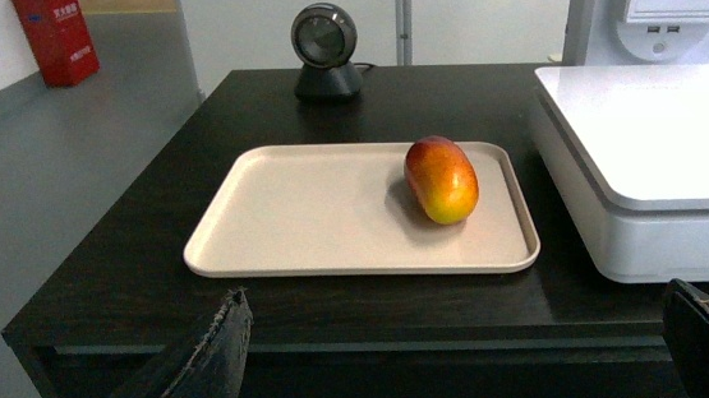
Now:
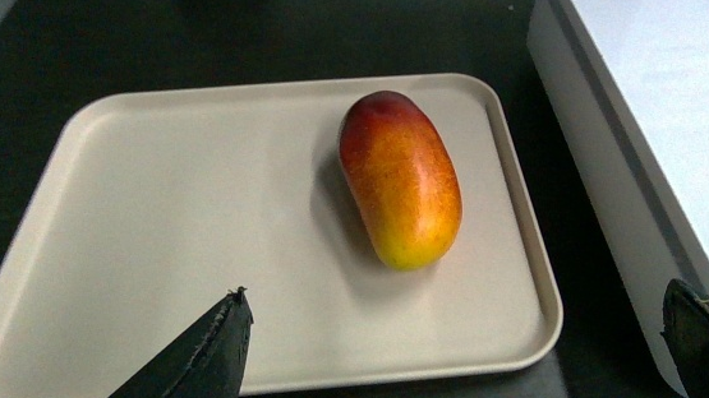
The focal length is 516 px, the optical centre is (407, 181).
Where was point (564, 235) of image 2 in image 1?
[545, 219]
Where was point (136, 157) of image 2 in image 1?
[276, 177]
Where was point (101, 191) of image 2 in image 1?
[255, 192]
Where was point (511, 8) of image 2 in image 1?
[520, 116]
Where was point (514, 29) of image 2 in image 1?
[521, 125]
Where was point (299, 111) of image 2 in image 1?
[378, 160]
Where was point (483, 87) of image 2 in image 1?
[497, 149]
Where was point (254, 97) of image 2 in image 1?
[350, 152]
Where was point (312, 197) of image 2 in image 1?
[385, 198]
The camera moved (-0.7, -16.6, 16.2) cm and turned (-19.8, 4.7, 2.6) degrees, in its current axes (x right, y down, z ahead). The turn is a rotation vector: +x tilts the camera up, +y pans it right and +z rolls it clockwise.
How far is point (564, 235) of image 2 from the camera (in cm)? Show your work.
In image 1: (545, 219)
Lens distortion: small
Corrected for the turn = (545, 219) rotated by (19.8, -4.7, -2.6) degrees = (502, 32)
Parallax in y = 32 - 235 = -203 px
Pixels from centre = 32 - 181 = -149 px
Depth = (focal length × move down - pixels from centre × move ahead) / parallax = (516 × (-16.6) - (-149) × 16.2) / (-203) = (-8565.6 - (-2413.8)) / (-203) = -6151.8 / (-203) = 30.3 cm
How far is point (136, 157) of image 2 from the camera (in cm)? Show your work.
In image 1: (276, 177)
Lens distortion: small
Corrected for the turn = (276, 177) rotated by (19.8, -4.7, -2.6) degrees = (215, -4)
Parallax in y = -4 - 157 = -161 px
Pixels from centre = -4 - 181 = -185 px
Depth = (focal length × move down - pixels from centre × move ahead) / parallax = (516 × (-16.6) - (-185) × 16.2) / (-161) = (-8565.6 - (-2997)) / (-161) = -5568.6 / (-161) = 34.6 cm
